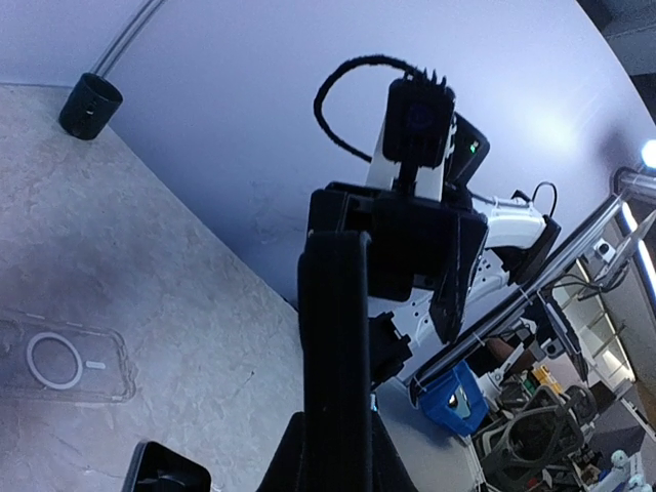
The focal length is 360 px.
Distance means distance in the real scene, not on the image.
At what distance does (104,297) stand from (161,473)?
0.637 feet

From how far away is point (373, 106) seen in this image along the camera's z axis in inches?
25.41

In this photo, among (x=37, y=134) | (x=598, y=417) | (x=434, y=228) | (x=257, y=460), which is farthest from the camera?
(x=598, y=417)

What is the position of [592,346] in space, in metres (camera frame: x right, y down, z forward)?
(3.947, 1.502, 4.286)

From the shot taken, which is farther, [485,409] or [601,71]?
[485,409]

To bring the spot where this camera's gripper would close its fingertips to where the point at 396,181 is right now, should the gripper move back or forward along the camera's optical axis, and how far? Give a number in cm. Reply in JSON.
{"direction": "forward", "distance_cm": 13.1}

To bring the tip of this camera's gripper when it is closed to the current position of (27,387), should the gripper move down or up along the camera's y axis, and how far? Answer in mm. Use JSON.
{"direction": "down", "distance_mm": 60}

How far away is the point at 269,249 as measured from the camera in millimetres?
741

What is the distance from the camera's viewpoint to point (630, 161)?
2.102 feet

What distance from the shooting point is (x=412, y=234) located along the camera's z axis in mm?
209

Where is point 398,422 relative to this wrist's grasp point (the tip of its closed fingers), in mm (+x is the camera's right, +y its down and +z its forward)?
(134, 295, 552)

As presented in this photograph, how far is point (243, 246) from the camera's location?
741 millimetres

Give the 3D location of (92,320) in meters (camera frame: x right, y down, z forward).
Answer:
(-0.236, 0.073, 0.304)

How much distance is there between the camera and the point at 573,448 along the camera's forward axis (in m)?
1.593

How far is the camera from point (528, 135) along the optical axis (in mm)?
646

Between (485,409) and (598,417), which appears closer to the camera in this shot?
(485,409)

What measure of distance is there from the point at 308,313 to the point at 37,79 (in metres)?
0.757

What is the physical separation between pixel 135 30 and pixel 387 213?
739 mm

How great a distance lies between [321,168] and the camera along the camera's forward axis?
2.260ft

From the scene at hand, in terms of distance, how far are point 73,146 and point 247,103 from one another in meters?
0.338

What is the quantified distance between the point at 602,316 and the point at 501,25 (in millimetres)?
5696

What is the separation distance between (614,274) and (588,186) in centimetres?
22.4

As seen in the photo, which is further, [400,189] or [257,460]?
[257,460]

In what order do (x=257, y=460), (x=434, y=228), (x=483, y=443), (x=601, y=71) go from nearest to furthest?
(x=434, y=228) < (x=257, y=460) < (x=601, y=71) < (x=483, y=443)

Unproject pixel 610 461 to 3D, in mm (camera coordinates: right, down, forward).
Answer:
(2560, 1959, 2174)

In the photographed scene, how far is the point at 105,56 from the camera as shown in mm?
604

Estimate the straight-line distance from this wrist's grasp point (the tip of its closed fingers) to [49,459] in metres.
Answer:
0.241
